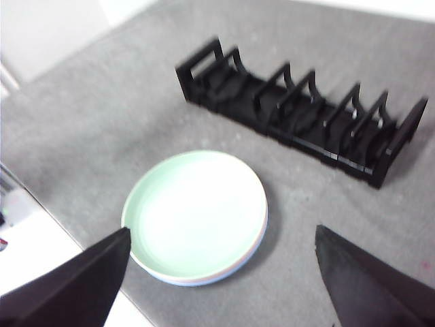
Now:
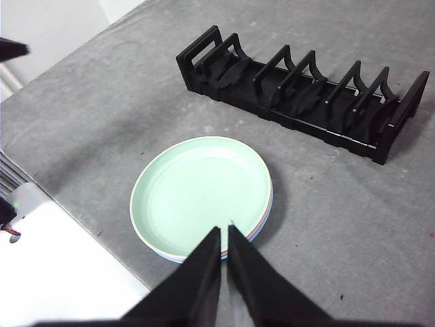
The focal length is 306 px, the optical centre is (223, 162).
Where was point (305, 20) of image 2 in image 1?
[306, 36]
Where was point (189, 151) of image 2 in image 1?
[185, 166]
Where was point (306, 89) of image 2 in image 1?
[304, 107]
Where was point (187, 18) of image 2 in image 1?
[188, 27]
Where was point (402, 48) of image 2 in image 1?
[401, 70]
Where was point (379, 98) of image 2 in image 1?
[377, 121]
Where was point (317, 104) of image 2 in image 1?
[315, 124]
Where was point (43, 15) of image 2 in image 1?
[44, 14]
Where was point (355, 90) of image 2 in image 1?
[354, 113]
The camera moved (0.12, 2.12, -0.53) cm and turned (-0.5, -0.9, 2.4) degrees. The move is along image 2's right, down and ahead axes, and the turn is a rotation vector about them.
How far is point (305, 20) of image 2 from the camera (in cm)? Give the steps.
Same point in image 1: (306, 36)
Lens distortion: small
Corrected for the turn = (306, 36) rotated by (0.5, 0.9, -2.4) degrees = (306, 29)
Shift in y = 29 − 20 = 9 px, too small to triangulate
Depth by eye ≈ 70.2 cm
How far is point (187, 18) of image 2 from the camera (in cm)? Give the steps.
Same point in image 1: (188, 27)
Lens distortion: small
Corrected for the turn = (188, 27) rotated by (0.5, 0.9, -2.4) degrees = (187, 26)
Shift in y = 26 − 18 = 8 px, too small to triangulate
Depth by eye ≈ 83.5 cm
